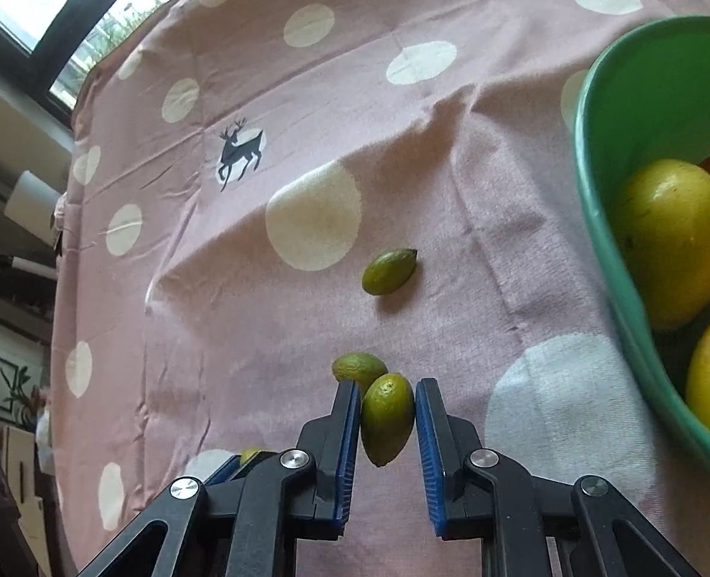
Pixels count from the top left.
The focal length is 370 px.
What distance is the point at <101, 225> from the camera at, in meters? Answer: roughly 0.411 meters
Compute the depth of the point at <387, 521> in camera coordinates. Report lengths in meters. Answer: roughly 0.136 meters
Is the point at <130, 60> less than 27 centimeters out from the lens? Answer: no
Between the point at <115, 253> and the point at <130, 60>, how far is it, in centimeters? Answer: roughly 35.1 centimeters
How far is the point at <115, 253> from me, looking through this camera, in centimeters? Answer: roughly 39.2 centimeters
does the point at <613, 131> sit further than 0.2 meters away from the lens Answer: no
